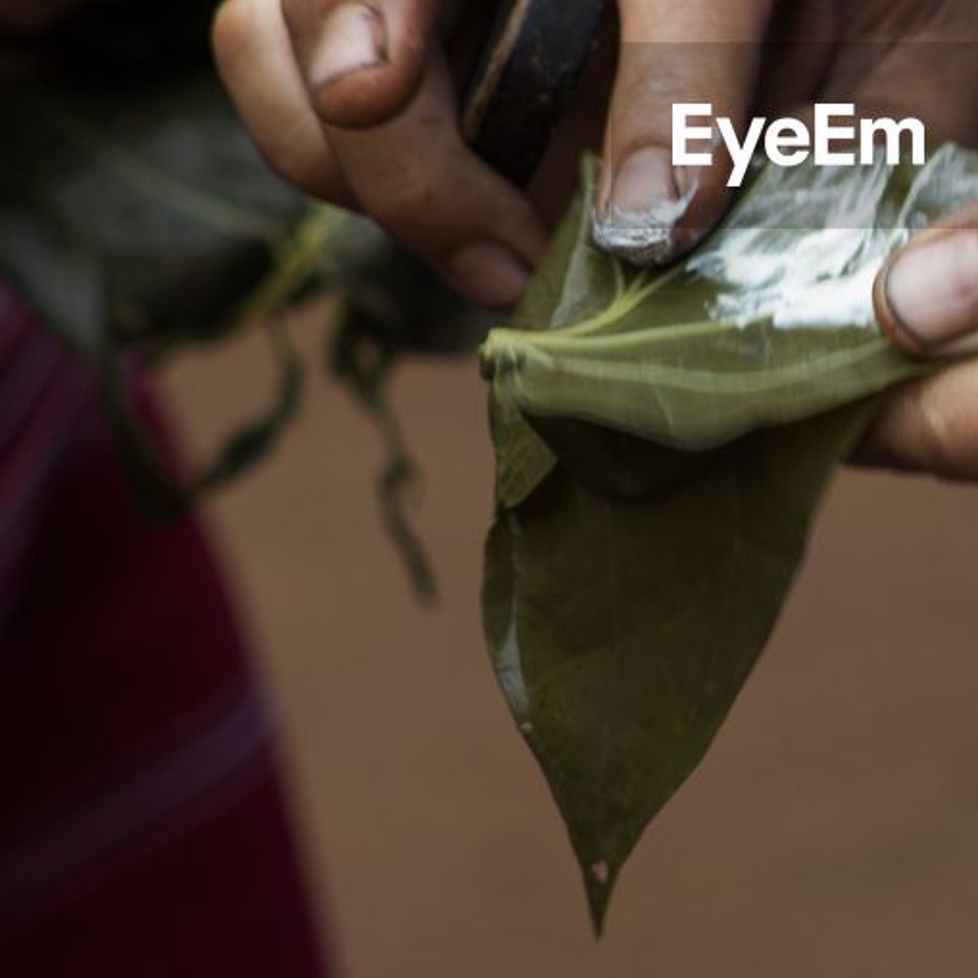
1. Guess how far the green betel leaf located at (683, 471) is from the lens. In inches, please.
about 20.8 inches
